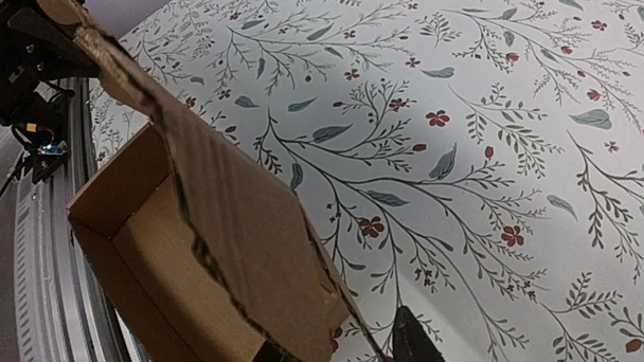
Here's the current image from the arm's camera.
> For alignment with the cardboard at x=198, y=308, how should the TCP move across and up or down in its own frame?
It's 9.3 centimeters left and 10.1 centimeters down.
